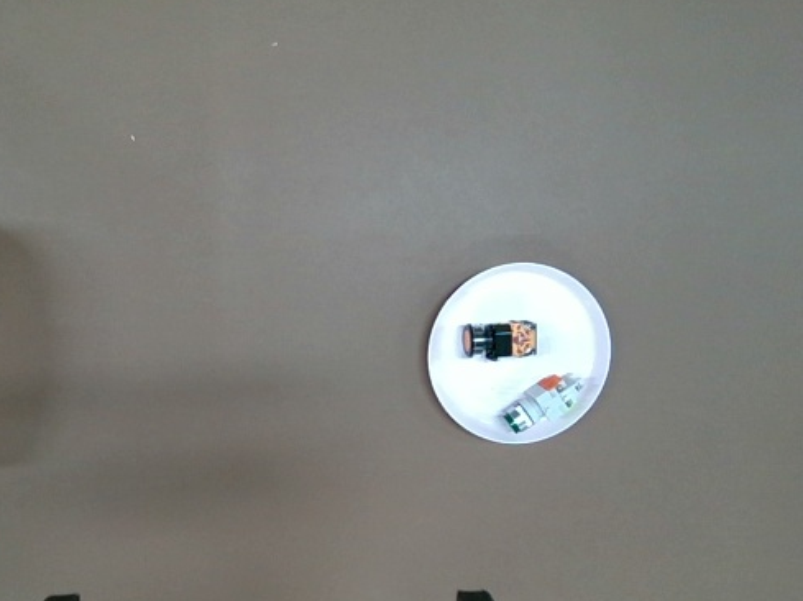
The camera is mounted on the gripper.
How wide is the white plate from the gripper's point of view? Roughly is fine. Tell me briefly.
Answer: Measured across, the white plate comes to 18 cm.
